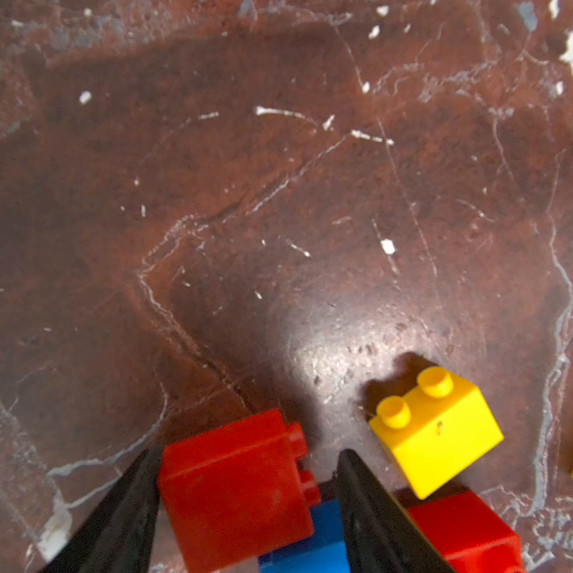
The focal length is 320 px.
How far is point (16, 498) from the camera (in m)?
0.100
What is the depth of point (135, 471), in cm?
8.3
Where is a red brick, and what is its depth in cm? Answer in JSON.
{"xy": [236, 488], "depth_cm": 9.0}
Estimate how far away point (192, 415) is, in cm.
10.3
